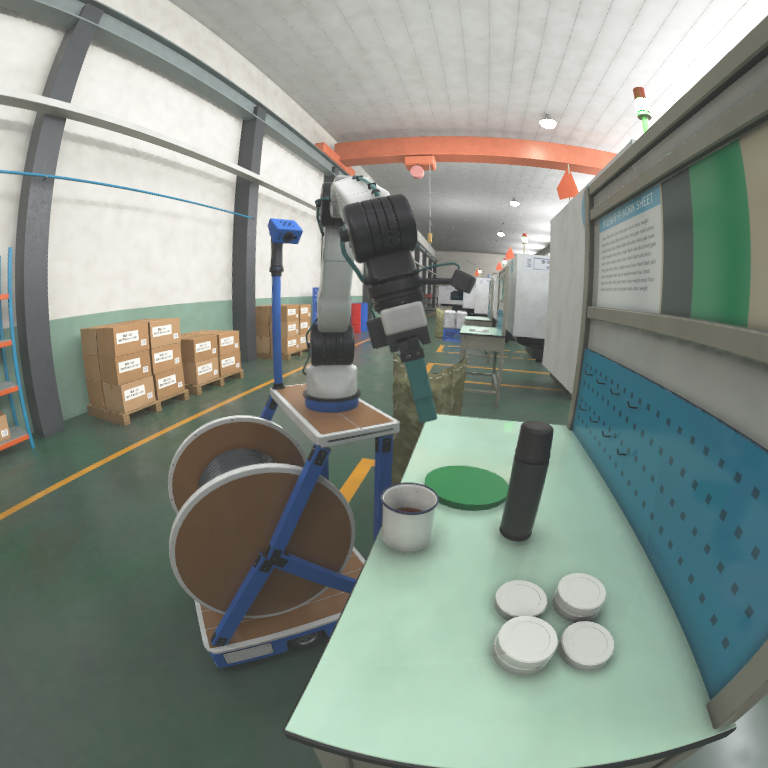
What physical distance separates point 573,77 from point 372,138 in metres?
5.980

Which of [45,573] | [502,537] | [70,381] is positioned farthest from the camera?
[70,381]

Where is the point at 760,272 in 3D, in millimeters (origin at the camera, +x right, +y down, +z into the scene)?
(438, -130, 231)

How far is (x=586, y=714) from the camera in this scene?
0.209 m

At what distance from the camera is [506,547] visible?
1.666 feet

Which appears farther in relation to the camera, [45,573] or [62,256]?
[62,256]

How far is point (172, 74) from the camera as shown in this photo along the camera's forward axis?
9.636 ft

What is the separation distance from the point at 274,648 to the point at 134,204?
482.7 cm

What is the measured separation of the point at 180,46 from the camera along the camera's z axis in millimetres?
2907

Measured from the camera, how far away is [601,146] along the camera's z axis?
694.5 cm

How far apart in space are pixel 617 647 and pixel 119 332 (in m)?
3.786

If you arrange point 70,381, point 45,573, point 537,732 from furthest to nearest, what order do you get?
point 70,381 → point 45,573 → point 537,732

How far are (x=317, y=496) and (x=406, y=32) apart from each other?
22.510 feet

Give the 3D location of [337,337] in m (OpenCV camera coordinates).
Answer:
(-0.133, -0.133, 1.009)

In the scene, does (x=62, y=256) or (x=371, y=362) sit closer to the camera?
(x=62, y=256)

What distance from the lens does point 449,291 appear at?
19179 millimetres

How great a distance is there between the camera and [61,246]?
2.465m

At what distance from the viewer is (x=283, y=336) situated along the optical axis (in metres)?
6.077

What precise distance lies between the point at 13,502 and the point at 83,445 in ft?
3.327

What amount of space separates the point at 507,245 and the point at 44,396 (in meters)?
30.500

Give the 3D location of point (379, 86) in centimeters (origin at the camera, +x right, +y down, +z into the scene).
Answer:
(-9.6, -637.1, 576.5)

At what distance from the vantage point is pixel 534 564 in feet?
1.516
